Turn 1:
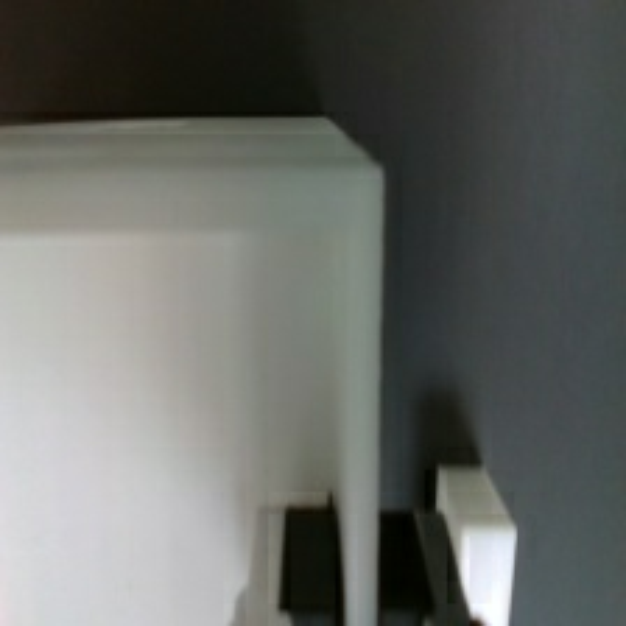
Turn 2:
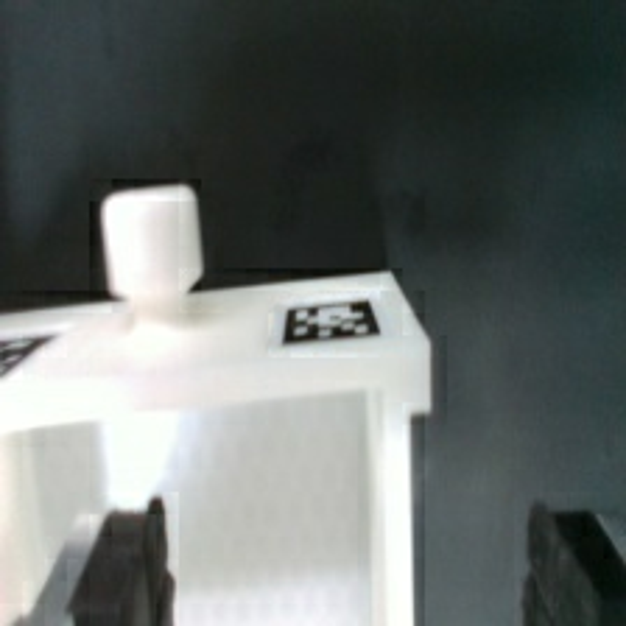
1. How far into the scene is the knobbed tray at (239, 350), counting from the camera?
8.7 centimeters
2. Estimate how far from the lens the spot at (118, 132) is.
11.7 centimeters
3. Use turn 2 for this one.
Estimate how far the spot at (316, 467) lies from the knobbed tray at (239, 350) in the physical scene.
5.0 centimeters
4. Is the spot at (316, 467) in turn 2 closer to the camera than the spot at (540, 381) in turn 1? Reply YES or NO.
YES
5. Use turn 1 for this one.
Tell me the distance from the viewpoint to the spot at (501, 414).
19.4 centimeters
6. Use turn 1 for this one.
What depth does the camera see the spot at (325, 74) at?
17.2 centimeters
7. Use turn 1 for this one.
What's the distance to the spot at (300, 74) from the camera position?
17.1 centimeters
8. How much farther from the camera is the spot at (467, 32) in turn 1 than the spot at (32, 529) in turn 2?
4.3 centimeters
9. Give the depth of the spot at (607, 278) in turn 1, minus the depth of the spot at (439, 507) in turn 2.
5.6 centimeters
